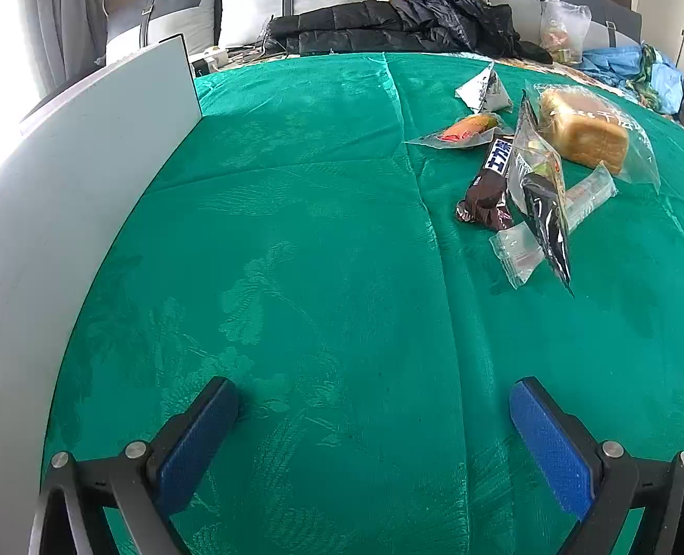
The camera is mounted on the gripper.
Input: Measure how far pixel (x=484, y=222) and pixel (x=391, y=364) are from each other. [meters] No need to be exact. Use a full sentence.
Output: A straight line from pixel (x=484, y=222) to pixel (x=391, y=364) would be 0.09 m long.
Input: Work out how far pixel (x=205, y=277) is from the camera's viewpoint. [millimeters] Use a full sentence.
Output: The estimated depth of pixel (x=205, y=277) from the camera is 152 mm.
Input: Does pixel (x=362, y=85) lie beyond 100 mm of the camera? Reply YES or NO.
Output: YES
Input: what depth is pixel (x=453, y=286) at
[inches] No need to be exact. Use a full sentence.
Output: In this image, the depth of pixel (x=453, y=286) is roughly 5 in.
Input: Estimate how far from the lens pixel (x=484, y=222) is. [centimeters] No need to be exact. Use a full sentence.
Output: The distance between the lens and pixel (x=484, y=222) is 15 cm.
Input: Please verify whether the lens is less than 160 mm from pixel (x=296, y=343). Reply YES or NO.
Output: YES
